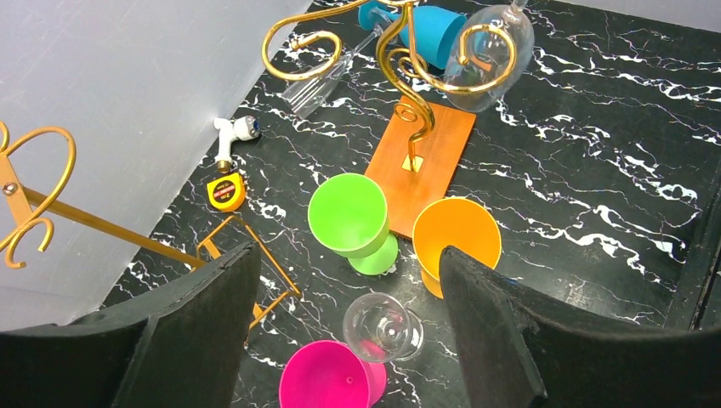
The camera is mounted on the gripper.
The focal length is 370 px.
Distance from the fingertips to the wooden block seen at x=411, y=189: 0.388 m.
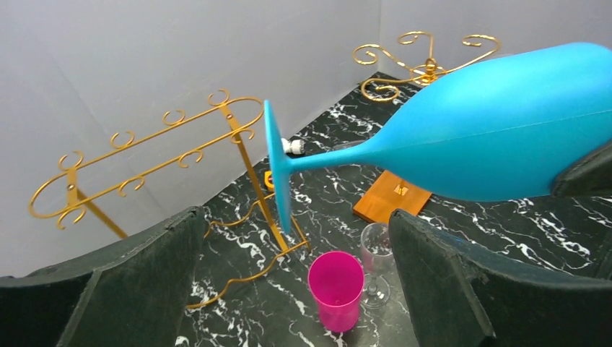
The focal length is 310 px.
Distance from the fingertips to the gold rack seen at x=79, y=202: 0.397 m.
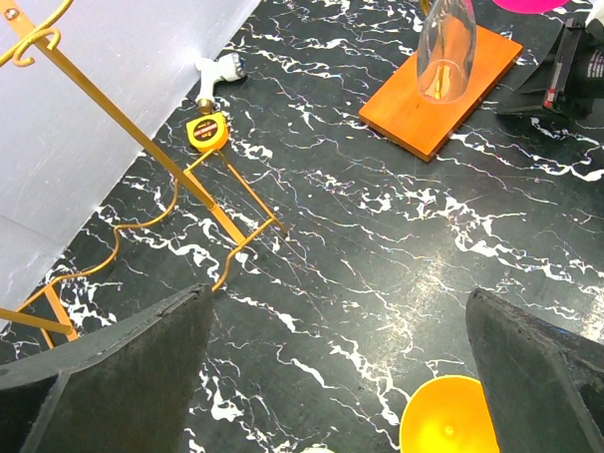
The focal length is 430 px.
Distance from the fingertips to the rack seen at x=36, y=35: 0.279 m.
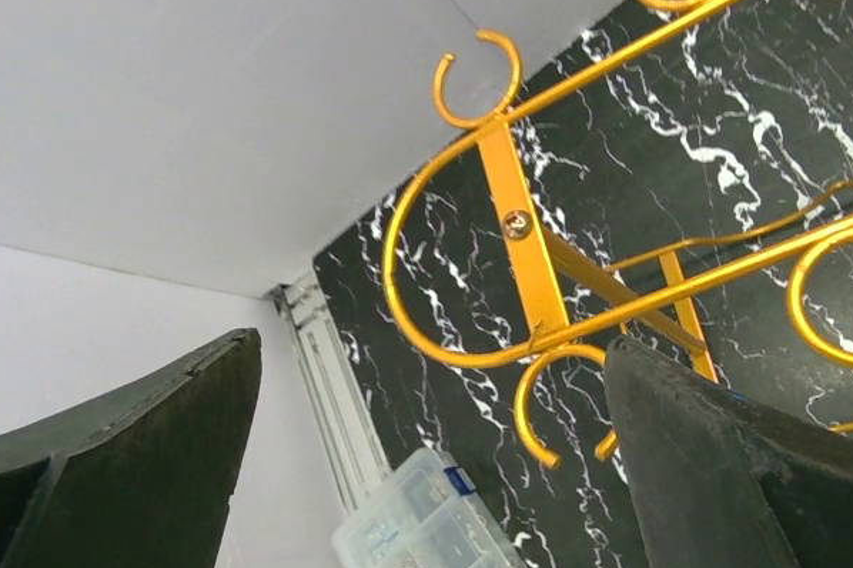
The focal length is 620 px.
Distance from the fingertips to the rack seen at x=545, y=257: 0.054 m.
